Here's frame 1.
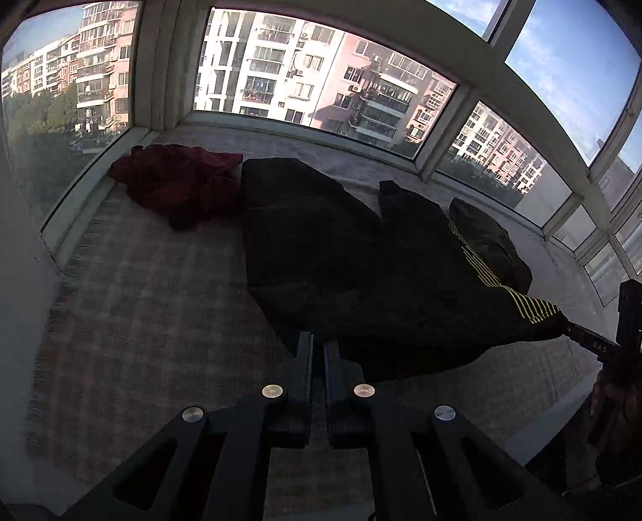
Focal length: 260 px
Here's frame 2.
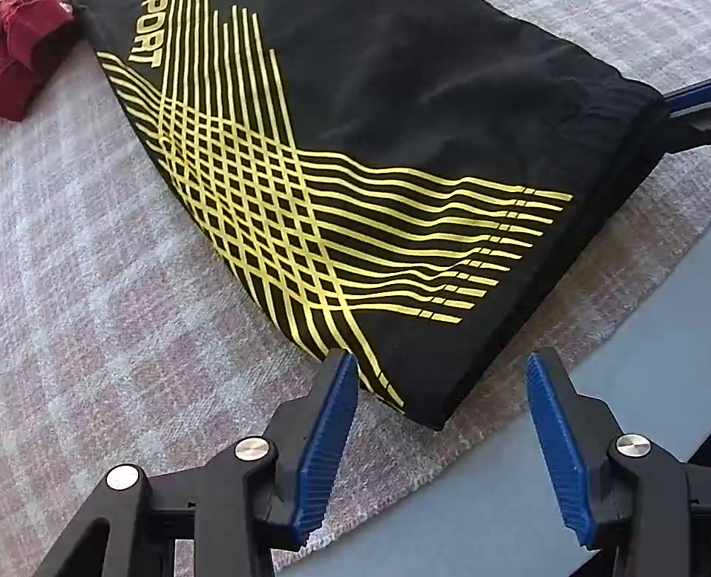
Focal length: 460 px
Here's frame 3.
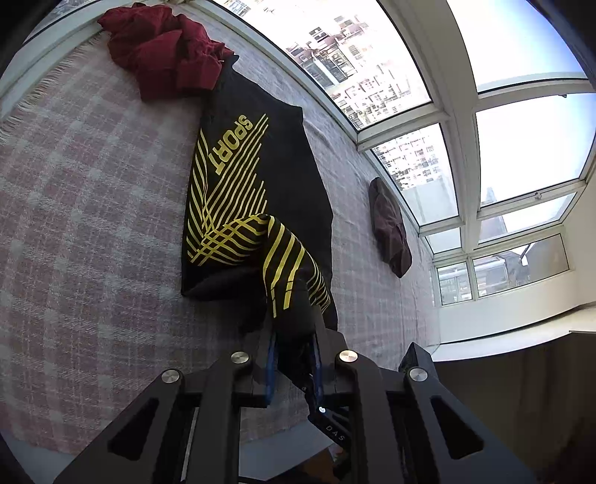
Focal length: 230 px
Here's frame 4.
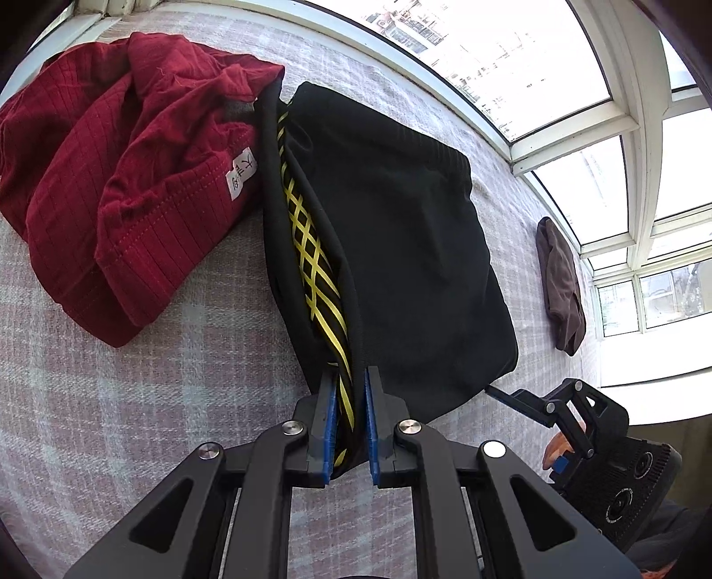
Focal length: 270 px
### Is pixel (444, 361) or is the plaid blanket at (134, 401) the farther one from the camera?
pixel (444, 361)

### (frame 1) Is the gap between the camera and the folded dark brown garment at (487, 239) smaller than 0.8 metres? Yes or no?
yes

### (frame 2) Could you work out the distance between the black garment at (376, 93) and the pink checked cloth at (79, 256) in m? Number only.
0.180

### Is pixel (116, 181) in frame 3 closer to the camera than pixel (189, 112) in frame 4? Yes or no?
no

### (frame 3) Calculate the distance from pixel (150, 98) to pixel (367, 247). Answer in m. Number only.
0.492

